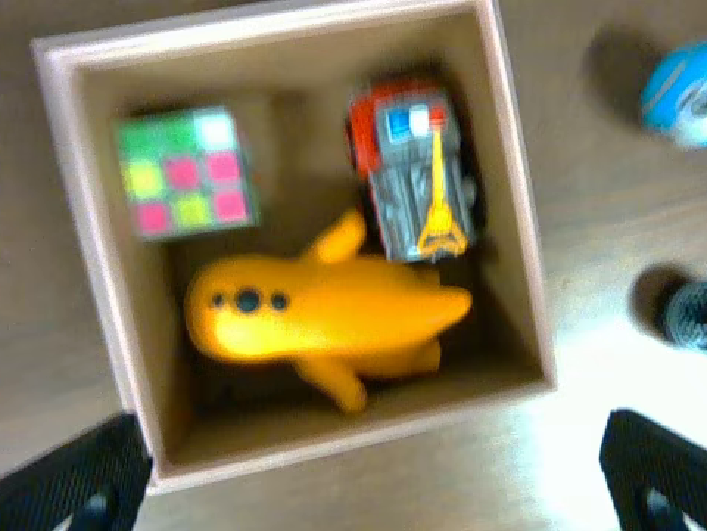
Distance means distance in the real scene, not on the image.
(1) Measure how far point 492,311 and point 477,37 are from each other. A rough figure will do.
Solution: 15 cm
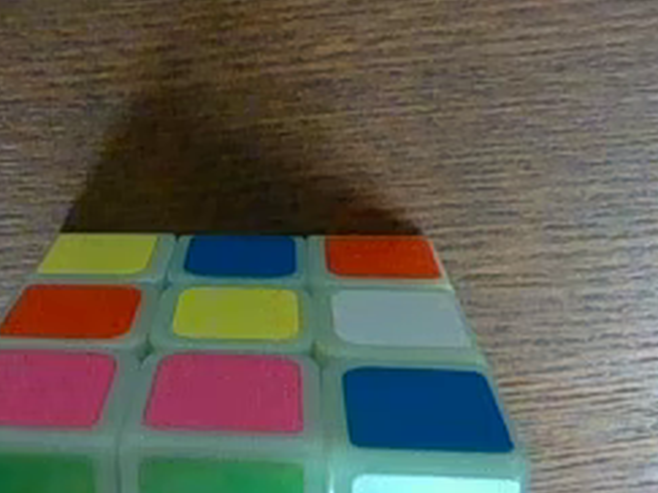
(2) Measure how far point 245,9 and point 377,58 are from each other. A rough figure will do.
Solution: 2 cm
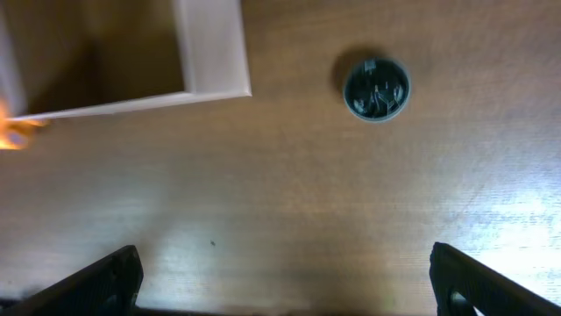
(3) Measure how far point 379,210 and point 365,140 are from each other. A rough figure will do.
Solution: 7 cm
